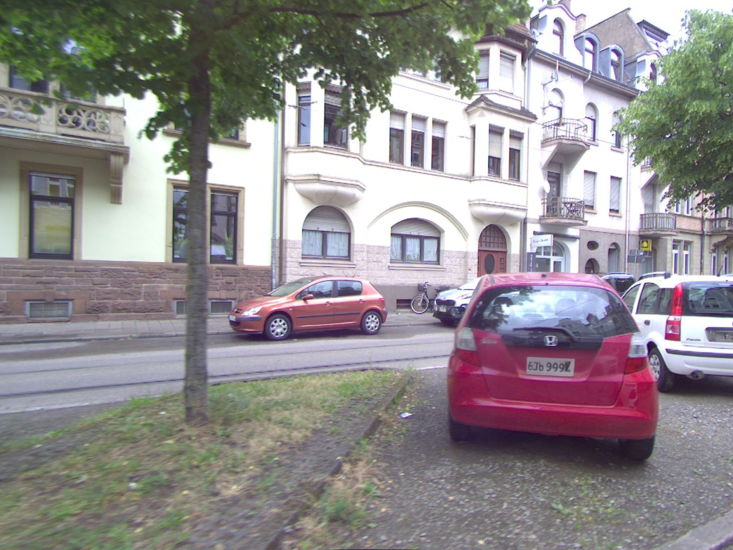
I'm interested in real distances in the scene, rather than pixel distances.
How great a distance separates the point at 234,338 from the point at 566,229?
17.8 meters

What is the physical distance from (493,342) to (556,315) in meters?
1.48

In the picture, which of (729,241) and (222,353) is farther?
(729,241)

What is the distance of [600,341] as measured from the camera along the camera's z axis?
340 cm

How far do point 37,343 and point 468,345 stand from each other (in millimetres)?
9097

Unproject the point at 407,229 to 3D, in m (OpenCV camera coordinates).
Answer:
(1.67, -1.76, 18.06)

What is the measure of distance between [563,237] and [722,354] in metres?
17.6

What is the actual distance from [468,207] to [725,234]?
2197 centimetres

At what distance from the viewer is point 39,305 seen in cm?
1203

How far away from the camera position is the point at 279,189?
15.0 metres

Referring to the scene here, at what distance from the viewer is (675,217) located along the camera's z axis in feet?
89.8

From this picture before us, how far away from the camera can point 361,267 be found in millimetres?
16479

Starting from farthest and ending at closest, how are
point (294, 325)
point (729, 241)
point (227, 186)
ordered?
1. point (729, 241)
2. point (227, 186)
3. point (294, 325)

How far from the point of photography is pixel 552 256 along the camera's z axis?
24347 mm

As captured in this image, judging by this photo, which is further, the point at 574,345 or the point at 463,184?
the point at 463,184

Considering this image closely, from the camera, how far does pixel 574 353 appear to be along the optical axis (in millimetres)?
3419

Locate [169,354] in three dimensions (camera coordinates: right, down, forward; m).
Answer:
(-3.52, 1.36, 8.14)

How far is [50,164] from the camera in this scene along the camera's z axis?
1211 centimetres

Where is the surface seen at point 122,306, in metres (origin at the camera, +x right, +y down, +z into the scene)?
(-6.89, 0.86, 12.86)

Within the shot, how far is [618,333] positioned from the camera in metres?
3.42

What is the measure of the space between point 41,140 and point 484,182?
48.7ft

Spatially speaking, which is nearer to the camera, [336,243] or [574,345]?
[574,345]

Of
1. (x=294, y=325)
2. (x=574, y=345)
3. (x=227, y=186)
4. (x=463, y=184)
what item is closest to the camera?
(x=574, y=345)
